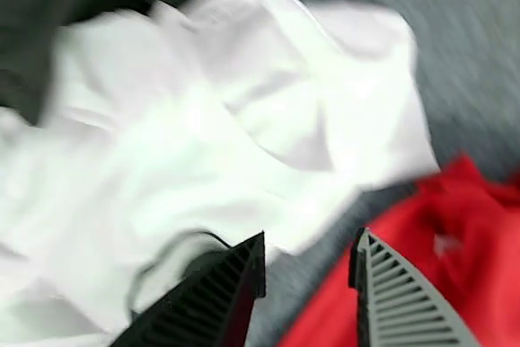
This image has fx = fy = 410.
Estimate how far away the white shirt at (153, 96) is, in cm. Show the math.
Real size ≈ 12.6 cm
Edge pixels: (112, 12), (225, 241)
Apparent size = sqrt((225 - 112)^2 + (241 - 12)^2) = 255 px
Distance from the camera = focal length * real size / apparent size = 410 * 12.6 / 255 = 20.3 cm
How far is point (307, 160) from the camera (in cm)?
21.1
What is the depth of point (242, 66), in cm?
20.7
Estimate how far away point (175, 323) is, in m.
0.09
